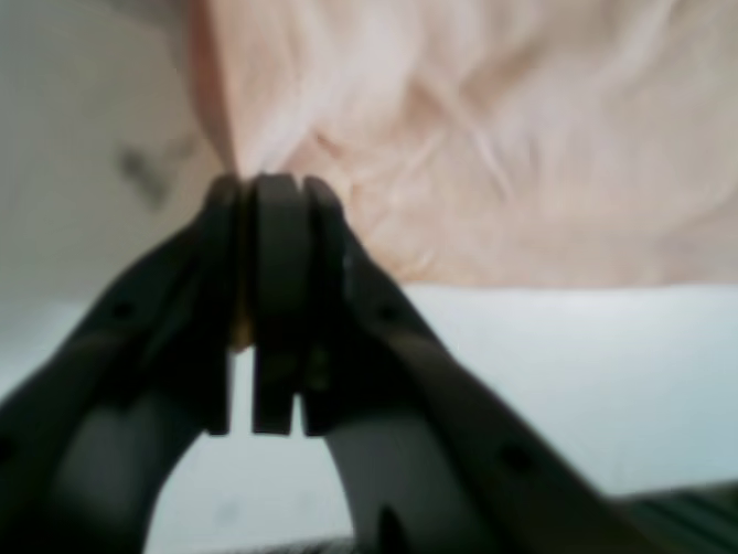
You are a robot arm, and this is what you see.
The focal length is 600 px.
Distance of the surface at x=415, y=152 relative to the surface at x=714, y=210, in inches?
About 4.5 in.
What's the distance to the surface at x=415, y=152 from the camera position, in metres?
About 0.145 m.
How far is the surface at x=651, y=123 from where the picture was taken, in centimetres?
About 18.4 cm.
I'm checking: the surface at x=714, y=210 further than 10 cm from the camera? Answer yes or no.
Yes.
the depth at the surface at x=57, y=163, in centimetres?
About 11.5 cm.
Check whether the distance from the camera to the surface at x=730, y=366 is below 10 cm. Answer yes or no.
No.
